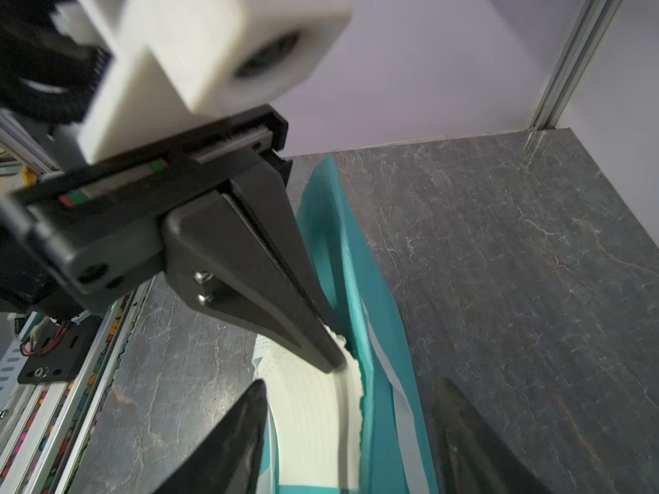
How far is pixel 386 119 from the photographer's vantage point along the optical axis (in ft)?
1.70

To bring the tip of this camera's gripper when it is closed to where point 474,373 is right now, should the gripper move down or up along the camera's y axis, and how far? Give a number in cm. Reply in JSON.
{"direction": "down", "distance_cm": 8.1}

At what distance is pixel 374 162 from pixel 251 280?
44.0 centimetres

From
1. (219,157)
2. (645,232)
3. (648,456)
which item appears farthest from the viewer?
(645,232)

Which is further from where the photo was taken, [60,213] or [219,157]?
[219,157]

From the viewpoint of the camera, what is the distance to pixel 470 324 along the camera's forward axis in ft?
1.06

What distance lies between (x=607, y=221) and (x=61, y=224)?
539 mm

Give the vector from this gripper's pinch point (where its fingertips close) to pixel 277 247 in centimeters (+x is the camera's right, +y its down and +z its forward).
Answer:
(-2.7, -4.9, 1.2)

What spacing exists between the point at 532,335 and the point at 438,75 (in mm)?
400

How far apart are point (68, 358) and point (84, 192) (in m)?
0.42

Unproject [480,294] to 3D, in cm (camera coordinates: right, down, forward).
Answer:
(19.3, 5.5, 34.0)

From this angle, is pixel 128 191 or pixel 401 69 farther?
pixel 401 69

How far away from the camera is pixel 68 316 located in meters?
0.40

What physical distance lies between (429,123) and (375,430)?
0.53 metres

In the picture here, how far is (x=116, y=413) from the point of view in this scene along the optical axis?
1.136 feet

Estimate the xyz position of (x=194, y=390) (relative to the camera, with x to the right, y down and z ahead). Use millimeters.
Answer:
(-158, 158, 344)

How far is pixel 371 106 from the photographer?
50.4 centimetres

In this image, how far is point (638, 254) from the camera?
32.8 cm

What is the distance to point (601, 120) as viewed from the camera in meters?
0.39

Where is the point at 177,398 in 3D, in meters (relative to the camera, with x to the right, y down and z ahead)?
(-0.176, 0.165, 0.342)

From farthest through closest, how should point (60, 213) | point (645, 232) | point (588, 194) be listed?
point (588, 194), point (645, 232), point (60, 213)

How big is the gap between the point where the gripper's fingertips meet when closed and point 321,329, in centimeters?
2.6

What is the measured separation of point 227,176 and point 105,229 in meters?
0.04

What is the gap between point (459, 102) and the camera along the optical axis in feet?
1.58

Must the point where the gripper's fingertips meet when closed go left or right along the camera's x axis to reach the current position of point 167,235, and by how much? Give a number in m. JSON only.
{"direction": "left", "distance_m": 0.061}

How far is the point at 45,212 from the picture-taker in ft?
0.27

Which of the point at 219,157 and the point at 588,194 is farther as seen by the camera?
the point at 588,194
